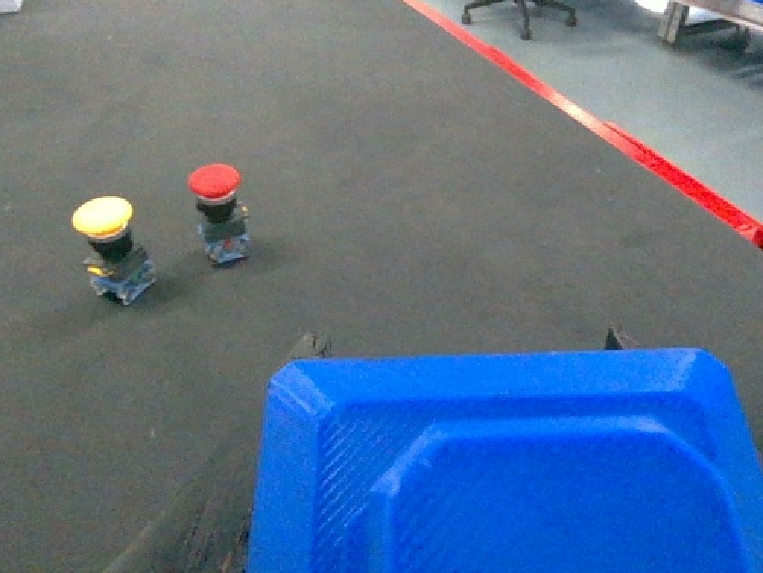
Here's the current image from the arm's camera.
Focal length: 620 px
I need the width of the yellow-capped button.
3.9 centimeters.

Give the depth of the yellow-capped button relative to the camera.
43.4 centimeters.

